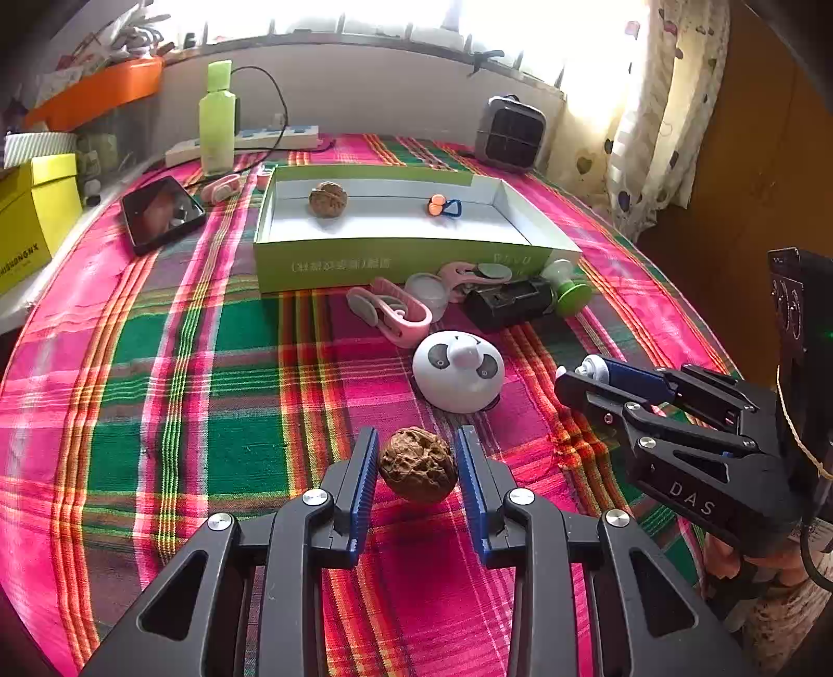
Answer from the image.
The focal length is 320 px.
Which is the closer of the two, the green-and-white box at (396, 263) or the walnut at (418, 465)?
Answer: walnut
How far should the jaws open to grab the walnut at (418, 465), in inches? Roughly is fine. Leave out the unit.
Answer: 1
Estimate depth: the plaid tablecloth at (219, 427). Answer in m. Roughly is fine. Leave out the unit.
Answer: 0.12
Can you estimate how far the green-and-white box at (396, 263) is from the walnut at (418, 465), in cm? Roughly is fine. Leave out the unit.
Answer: 13
